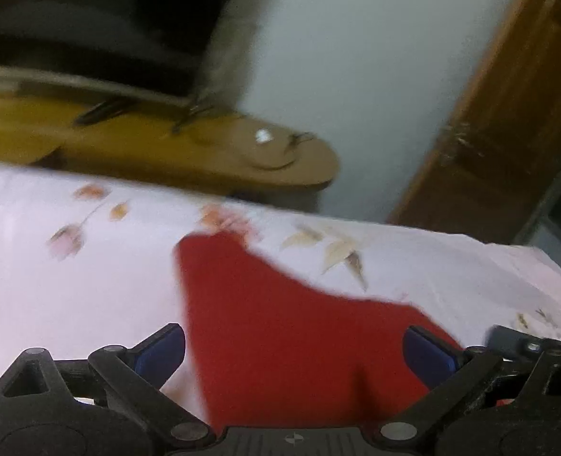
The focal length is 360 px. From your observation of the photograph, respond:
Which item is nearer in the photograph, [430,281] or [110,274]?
[110,274]

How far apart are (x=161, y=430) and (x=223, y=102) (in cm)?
103.9

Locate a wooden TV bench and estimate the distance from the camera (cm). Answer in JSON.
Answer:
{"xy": [151, 142], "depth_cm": 65.9}

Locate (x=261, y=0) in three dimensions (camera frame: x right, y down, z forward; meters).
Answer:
(-0.059, -0.632, 0.851)

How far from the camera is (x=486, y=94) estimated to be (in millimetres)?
1110

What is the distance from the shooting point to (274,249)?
14.56 inches

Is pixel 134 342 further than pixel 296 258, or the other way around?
pixel 296 258

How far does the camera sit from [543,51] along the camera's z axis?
1.02 meters

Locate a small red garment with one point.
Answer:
(295, 343)

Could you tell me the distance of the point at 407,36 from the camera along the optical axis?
1.04m

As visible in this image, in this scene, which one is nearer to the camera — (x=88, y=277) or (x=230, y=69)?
(x=88, y=277)

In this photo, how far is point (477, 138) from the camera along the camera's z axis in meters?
1.23

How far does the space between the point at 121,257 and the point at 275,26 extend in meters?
0.89

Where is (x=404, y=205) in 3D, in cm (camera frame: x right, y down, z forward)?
(49.5, -9.5, 137.7)

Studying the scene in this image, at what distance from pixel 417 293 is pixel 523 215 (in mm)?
1748

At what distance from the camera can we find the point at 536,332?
1.513 feet

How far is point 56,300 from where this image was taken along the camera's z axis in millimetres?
205

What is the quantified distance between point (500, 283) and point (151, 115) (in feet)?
2.62

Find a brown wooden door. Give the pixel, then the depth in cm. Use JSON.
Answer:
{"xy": [509, 128], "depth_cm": 123.3}

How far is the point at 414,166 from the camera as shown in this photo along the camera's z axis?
1.41m

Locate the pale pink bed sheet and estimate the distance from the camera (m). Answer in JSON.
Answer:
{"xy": [8, 295], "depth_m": 0.188}
